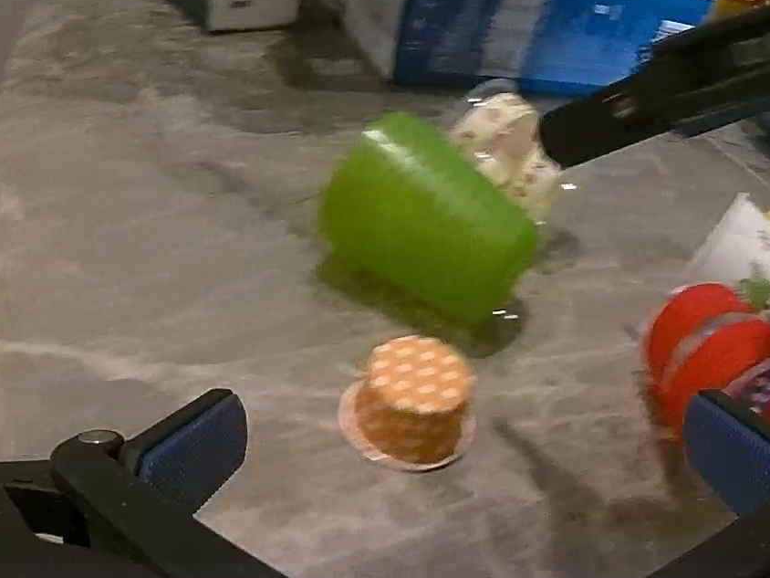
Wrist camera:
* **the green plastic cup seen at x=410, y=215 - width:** 2.5 in.
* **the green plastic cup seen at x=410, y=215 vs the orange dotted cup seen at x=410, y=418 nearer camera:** The orange dotted cup.
